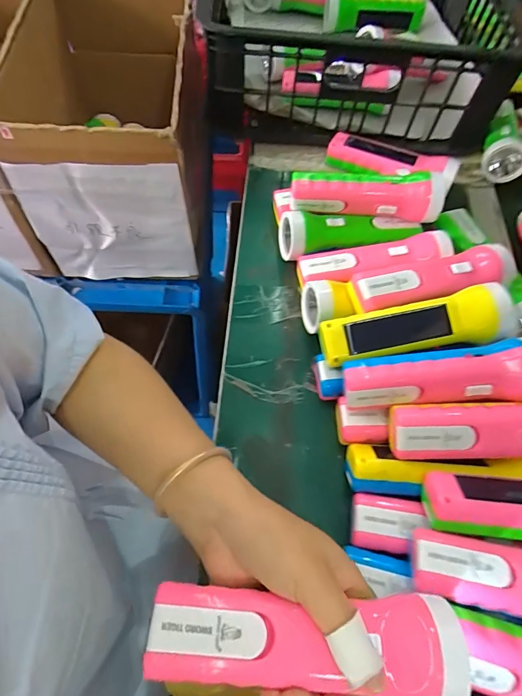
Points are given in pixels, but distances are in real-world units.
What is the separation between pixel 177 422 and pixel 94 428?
62mm

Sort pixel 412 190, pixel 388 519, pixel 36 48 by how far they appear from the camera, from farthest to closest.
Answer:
pixel 36 48, pixel 412 190, pixel 388 519

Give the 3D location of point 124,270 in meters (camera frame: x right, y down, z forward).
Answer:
(-0.214, -0.121, 0.641)

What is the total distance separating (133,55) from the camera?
0.687 metres

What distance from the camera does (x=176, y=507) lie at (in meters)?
0.261

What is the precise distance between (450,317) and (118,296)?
51.9cm

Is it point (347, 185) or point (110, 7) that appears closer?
point (347, 185)

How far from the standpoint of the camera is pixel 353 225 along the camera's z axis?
454 mm

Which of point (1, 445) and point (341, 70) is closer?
point (1, 445)

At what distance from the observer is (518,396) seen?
0.332 meters

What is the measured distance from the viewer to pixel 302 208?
1.481 feet

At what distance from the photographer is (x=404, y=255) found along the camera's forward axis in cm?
43.7

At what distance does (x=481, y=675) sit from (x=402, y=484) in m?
0.123

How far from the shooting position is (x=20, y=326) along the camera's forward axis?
0.879 feet

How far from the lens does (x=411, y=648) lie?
21.5cm

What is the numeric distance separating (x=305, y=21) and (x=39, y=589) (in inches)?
33.95

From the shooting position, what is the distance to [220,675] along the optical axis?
0.203 metres

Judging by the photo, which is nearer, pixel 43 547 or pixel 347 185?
pixel 43 547

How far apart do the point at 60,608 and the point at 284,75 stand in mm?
636

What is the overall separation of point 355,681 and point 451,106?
0.595 meters

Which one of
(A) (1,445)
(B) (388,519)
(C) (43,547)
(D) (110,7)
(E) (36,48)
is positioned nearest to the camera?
(A) (1,445)

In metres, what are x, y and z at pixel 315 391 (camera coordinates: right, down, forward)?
(0.054, 0.043, 0.405)

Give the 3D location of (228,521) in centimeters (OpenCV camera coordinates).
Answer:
(-1.9, 10.3, 24.3)
